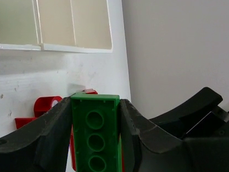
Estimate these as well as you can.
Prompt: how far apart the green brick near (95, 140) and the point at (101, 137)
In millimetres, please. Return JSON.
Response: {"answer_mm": 6}

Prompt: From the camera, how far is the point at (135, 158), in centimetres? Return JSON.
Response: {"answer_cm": 7.6}

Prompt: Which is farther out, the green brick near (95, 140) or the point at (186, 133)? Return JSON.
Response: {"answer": "point at (186, 133)"}

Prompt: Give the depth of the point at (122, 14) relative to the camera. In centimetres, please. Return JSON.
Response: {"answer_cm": 78.6}

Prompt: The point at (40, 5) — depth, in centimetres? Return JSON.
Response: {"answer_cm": 33.2}

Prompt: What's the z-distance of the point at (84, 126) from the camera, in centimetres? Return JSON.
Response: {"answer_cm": 14.4}

